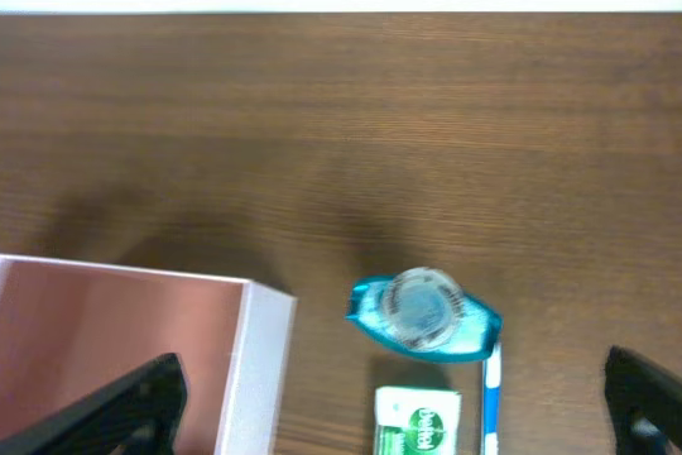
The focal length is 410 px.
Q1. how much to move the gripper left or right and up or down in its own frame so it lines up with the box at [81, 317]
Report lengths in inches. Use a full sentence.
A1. To center the box at [81, 317] on the tool axis, the gripper moves 10.5 inches left and 6.0 inches down.

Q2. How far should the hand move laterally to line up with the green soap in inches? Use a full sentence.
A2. For the fingers to line up with the green soap, the hand should shift 1.0 inches right.

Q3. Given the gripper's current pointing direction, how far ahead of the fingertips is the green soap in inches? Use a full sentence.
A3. In the gripper's forward direction, the gap from the tips to the green soap measures 5.2 inches.

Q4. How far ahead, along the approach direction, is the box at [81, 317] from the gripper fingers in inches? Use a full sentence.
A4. The remaining forward travel before the fingers are even with the box at [81, 317] is 8.7 inches.

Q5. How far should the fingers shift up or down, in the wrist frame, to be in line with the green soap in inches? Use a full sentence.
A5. The tool-frame vertical offset from the gripper line to the green soap comes out to 6.4 inches down.

